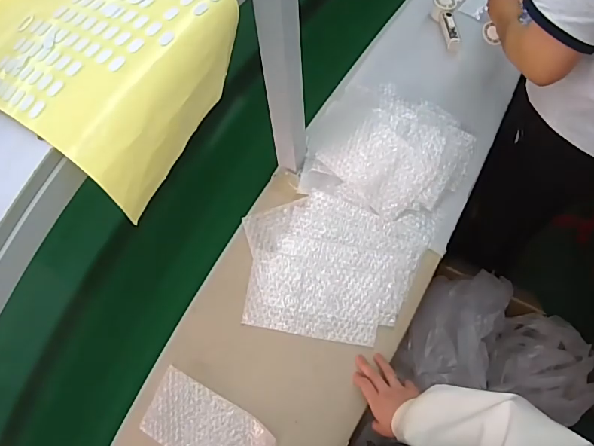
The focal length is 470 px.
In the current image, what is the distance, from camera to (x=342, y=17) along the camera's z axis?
3.741 feet

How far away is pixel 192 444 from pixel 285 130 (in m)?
0.525

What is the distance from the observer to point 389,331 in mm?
716

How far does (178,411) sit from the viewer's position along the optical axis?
0.679m

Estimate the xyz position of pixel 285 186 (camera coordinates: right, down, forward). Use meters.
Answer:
(-0.020, -0.067, 0.843)

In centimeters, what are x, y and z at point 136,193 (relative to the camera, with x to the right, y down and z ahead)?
(-14.9, -3.0, 41.3)

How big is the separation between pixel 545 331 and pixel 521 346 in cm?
7.6

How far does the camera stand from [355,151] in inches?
31.30

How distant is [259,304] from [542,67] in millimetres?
574

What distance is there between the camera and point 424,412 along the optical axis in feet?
1.698

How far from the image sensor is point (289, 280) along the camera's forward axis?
0.755 metres

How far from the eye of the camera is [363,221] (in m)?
0.783

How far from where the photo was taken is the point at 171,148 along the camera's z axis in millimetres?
439

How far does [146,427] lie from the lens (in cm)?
67.3

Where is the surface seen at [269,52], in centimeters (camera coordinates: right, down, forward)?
(-3.9, -22.8, 58.9)
